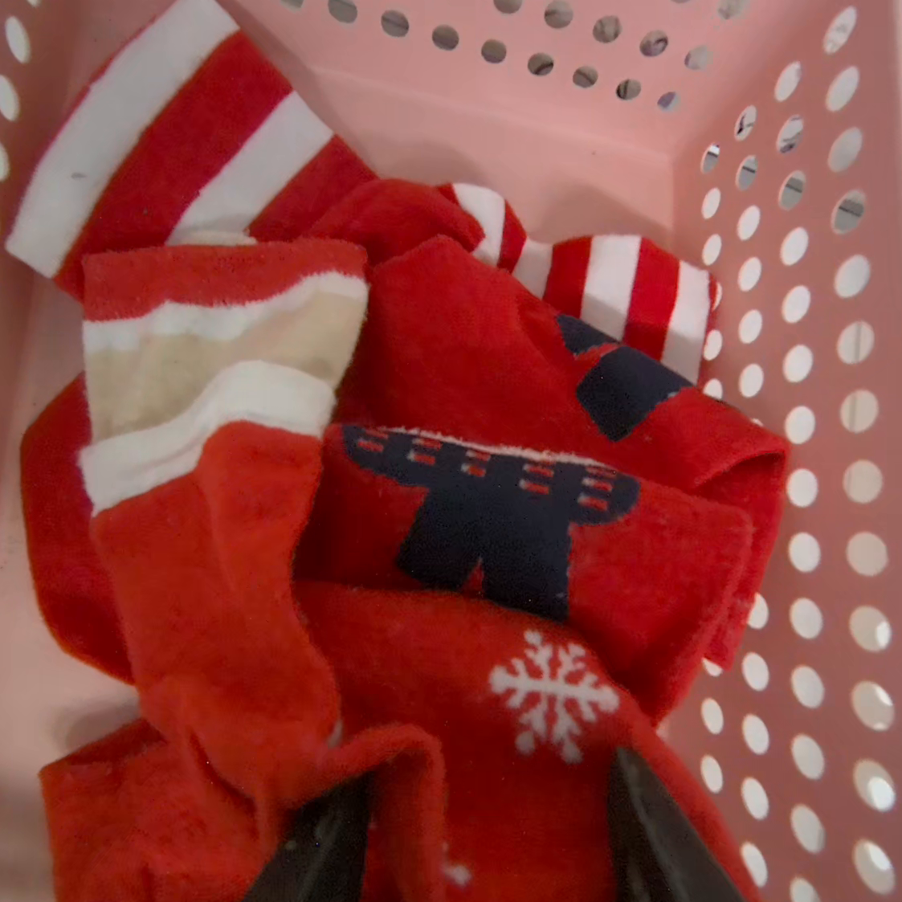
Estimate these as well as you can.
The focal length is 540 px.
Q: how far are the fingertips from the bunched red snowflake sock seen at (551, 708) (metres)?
roughly 0.019 metres
